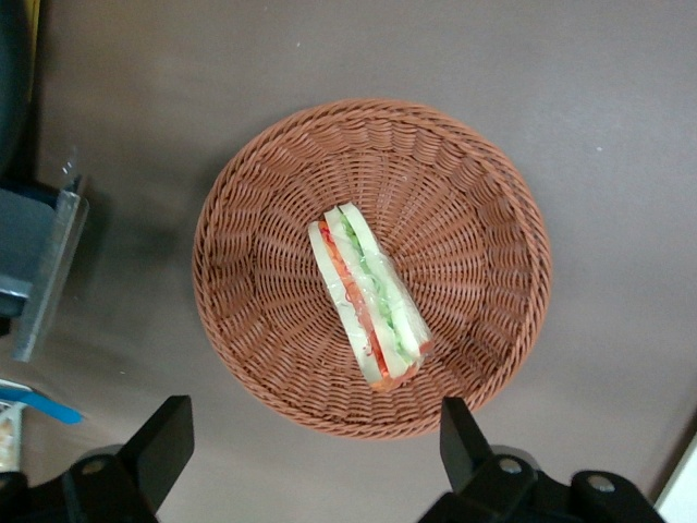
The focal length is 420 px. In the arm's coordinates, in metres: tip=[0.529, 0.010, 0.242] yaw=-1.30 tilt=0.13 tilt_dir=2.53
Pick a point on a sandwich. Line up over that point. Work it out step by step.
Sandwich: at (367, 298)
Where the gripper would land: (355, 285)
Gap right in the image ≈ 0.010 m
Gap up in the image ≈ -0.007 m
Image right, in the arm's axes = (cos(yaw), sin(yaw)) = (cos(-1.30), sin(-1.30)) = (0.267, -0.964)
Image up, in the arm's axes = (-sin(yaw), cos(yaw)) = (0.964, 0.267)
Move = gap right · image right + gap up · image up = 0.010 · (0.267, -0.964) + (-0.007) · (0.964, 0.267) = (-0.004, -0.012) m
New position = tip + move = (0.529, 0.010) + (-0.004, -0.012) = (0.525, -0.002) m
Distance to move = √((-0.004)² + (-0.012)²) = 0.013 m
Lined up before the move (within 0.02 m)? 0.013 < 0.02, so yes
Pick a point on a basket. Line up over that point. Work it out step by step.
Basket: at (457, 240)
Where the gripper would land: (355, 285)
Gap right in the image ≈ 0.084 m
Gap up in the image ≈ 0.022 m
Image right, in the arm's axes = (cos(yaw), sin(yaw)) = (cos(-1.30), sin(-1.30)) = (0.267, -0.964)
Image up, in the arm's axes = (-sin(yaw), cos(yaw)) = (0.964, 0.267)
Move = gap right · image right + gap up · image up = 0.084 · (0.267, -0.964) + 0.022 · (0.964, 0.267) = (0.044, -0.075) m
New position = tip + move = (0.529, 0.010) + (0.044, -0.075) = (0.573, -0.065) m
Distance to move = √(0.044² + (-0.075)²) = 0.087 m
Lined up before the move (within 0.02 m)? 0.087 ≥ 0.02, so no
